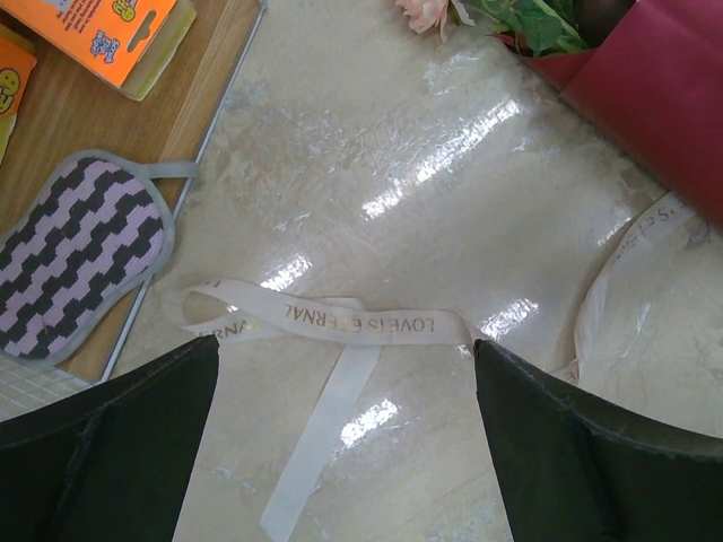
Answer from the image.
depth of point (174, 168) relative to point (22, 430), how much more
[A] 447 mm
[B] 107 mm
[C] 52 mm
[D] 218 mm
[D] 218 mm
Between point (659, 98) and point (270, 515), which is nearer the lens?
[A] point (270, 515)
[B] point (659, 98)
[B] point (659, 98)
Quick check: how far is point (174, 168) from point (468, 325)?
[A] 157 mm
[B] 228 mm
[B] 228 mm
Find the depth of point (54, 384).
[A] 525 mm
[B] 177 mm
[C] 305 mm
[C] 305 mm
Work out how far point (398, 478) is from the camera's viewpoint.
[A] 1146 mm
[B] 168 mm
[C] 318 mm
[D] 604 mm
[C] 318 mm
